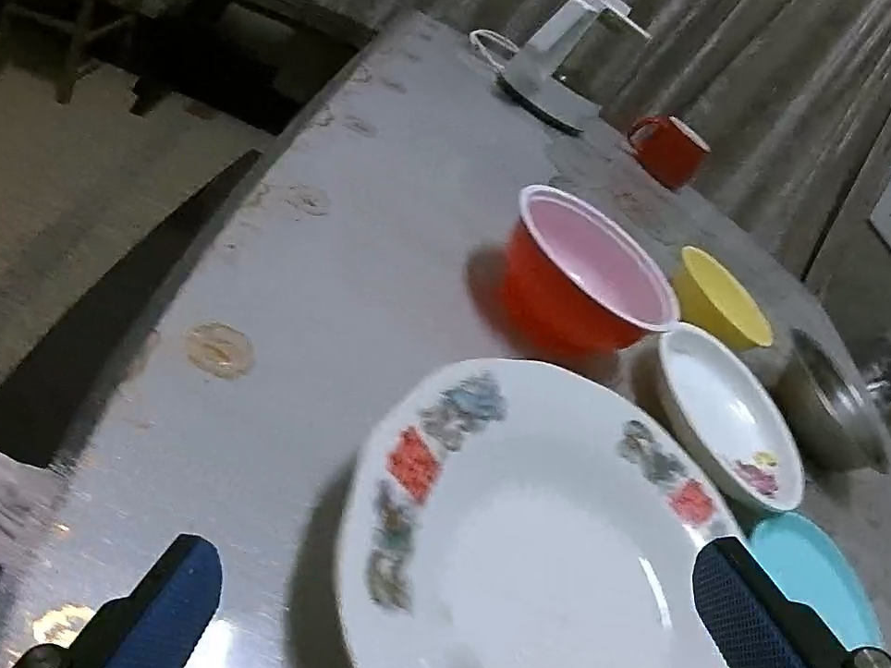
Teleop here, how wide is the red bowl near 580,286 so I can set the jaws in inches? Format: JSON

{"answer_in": 3.5}

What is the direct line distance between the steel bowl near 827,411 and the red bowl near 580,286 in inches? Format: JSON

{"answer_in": 12.0}

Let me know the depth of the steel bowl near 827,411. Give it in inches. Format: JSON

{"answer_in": 16.4}

